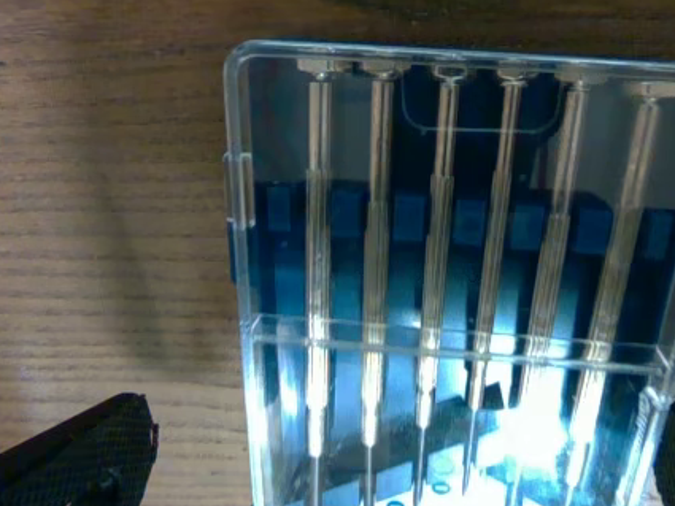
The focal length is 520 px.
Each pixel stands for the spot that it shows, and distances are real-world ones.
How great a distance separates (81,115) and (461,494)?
0.103 meters

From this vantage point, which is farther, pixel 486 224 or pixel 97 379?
pixel 97 379

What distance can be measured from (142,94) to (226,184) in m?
0.020

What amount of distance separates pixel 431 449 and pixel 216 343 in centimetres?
4.8

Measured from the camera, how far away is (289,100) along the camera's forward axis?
0.086 metres

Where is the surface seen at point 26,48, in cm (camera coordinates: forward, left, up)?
(9.3, 5.2, 3.4)

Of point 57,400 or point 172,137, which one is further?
point 57,400

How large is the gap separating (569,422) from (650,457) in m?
0.019

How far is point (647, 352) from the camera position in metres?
0.087

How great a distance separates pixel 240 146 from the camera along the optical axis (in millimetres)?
91

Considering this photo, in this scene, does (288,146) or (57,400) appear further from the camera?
(57,400)

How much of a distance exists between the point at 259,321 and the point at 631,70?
0.075 m

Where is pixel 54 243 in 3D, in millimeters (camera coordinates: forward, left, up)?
(107, 54, 2)

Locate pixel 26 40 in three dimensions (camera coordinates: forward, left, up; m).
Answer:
(0.092, 0.051, 0.036)

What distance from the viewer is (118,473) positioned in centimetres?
9.1

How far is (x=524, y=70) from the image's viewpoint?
75 millimetres

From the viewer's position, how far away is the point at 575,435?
95 mm

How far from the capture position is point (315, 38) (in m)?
0.083

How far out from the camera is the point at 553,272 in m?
0.083

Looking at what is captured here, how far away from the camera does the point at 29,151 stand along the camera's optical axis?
0.100 m
